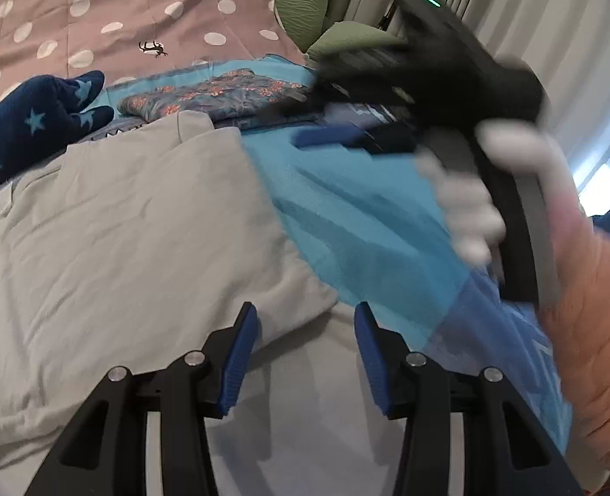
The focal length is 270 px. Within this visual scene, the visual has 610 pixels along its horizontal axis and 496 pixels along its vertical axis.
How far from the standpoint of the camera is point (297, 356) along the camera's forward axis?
127mm

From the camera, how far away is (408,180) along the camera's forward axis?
1.057 ft

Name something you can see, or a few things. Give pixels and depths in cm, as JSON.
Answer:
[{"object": "blue bedspread", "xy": [348, 225], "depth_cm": 21.2}]

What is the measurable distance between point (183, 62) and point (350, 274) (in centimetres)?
65.2

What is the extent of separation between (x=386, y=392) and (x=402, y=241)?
6.74 inches

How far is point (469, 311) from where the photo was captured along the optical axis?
0.19 m

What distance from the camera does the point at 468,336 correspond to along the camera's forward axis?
176 millimetres

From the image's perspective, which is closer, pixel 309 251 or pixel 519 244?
pixel 519 244

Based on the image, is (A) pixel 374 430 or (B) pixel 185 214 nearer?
(A) pixel 374 430

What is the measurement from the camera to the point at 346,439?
0.11m

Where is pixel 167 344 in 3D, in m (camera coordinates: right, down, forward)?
(-0.068, 0.048, 0.115)

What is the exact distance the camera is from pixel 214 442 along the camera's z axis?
93mm

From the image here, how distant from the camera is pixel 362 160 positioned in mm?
300

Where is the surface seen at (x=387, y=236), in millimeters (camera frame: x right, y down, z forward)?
(69, -9, 218)

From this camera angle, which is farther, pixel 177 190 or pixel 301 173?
pixel 301 173

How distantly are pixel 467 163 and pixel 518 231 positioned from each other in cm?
4.5

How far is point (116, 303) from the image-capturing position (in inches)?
4.66

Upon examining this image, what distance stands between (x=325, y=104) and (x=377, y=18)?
125.5cm
